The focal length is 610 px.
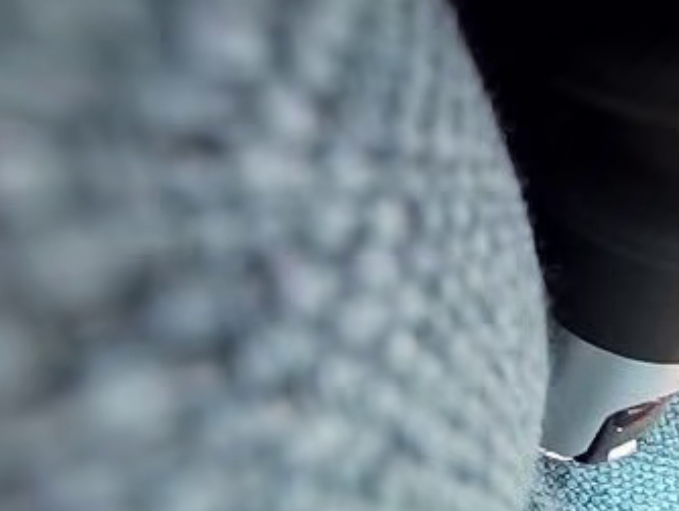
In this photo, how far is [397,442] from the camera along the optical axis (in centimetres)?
4.9

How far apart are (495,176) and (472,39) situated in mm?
14

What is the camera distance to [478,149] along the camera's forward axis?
0.193 ft

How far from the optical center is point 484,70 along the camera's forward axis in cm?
6.4

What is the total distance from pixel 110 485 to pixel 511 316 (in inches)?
1.68

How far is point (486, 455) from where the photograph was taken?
0.059 meters

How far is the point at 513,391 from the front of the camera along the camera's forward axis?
7.0 centimetres

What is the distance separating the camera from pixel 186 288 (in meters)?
0.042

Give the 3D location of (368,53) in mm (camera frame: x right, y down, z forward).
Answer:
(2, -15, 46)

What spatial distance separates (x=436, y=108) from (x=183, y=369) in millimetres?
29

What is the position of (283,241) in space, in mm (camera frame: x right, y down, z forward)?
(-4, -1, 44)

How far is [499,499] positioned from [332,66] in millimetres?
47

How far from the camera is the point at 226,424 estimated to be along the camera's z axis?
0.041 meters

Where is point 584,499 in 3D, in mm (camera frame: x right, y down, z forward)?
(35, 35, 85)

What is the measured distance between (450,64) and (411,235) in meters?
0.017

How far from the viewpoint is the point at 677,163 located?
0.064 meters

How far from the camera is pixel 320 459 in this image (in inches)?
1.68
